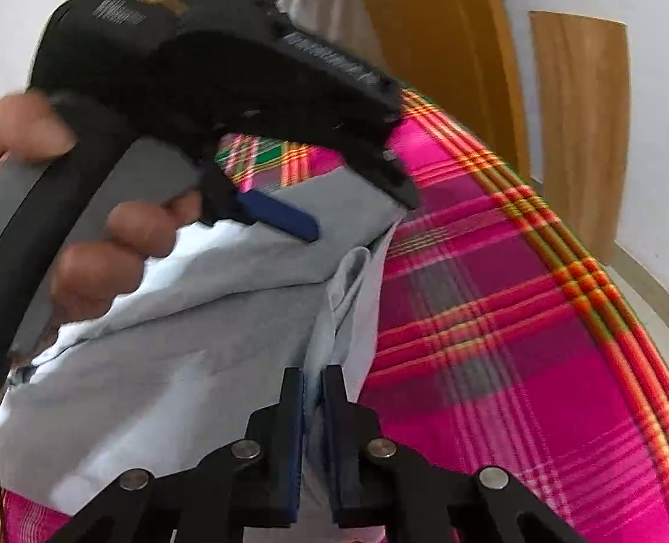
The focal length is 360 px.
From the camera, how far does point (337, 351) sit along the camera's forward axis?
0.492ft

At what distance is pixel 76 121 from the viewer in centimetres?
9.5

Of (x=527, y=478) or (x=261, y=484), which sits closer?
(x=261, y=484)

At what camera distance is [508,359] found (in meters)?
0.140

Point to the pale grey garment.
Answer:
(175, 341)

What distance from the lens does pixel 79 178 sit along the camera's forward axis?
0.098m

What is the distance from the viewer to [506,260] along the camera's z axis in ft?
0.586

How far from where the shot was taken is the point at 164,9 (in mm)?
93

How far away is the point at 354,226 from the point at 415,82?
1.322 meters

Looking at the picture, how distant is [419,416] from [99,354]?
21.9 centimetres

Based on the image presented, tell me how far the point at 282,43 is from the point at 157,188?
0.069 metres

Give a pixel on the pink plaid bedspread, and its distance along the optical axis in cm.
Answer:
(523, 341), 14.3 cm

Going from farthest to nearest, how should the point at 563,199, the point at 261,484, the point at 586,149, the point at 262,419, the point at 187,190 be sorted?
the point at 563,199, the point at 586,149, the point at 187,190, the point at 262,419, the point at 261,484

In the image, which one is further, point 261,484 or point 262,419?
point 262,419

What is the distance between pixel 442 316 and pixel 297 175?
22.7 centimetres

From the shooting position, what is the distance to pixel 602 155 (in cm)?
70.7

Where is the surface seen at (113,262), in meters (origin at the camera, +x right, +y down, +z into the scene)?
(-0.075, -0.004, 0.108)

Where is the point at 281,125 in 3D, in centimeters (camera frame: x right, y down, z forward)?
(-2.1, -5.9, 13.9)

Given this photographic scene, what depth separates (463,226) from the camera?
0.209m
